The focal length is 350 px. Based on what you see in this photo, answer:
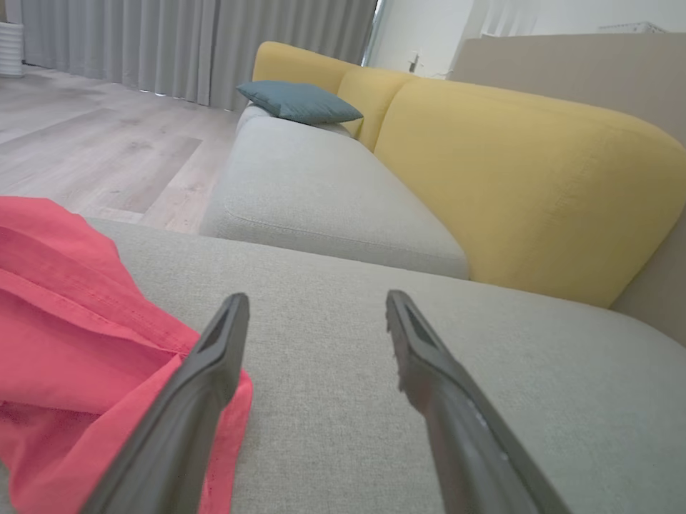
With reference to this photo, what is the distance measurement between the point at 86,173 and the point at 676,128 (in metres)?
1.826

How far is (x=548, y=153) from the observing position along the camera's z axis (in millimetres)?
691

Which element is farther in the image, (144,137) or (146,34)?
(146,34)

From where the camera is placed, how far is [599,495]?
0.868 feet

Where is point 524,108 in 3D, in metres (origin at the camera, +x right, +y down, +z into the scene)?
(0.404, -0.331, 0.815)

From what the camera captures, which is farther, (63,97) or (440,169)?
(63,97)

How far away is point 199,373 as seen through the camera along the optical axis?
7.1 centimetres

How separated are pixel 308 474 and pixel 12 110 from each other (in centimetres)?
252.5

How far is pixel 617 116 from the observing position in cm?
67.5

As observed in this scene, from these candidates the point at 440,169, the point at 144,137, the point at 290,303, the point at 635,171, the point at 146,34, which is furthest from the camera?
the point at 146,34

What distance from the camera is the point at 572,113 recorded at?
0.711 meters

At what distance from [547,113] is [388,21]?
2653 mm

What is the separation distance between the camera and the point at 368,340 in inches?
13.33

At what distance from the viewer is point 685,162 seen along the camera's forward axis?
2.194ft

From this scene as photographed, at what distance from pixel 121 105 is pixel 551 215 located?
2.889 m

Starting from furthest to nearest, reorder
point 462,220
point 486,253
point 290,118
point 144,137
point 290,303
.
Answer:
point 144,137, point 290,118, point 462,220, point 486,253, point 290,303

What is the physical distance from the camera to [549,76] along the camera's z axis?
116.7cm

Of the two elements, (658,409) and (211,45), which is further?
(211,45)

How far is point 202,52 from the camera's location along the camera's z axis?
10.189 ft

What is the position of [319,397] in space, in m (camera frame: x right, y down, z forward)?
(-0.018, 0.109, 0.264)

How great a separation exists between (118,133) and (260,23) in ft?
6.435

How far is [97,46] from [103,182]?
258.1 centimetres

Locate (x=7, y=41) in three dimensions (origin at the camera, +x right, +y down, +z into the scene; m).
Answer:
(-2.328, -1.514, 2.189)
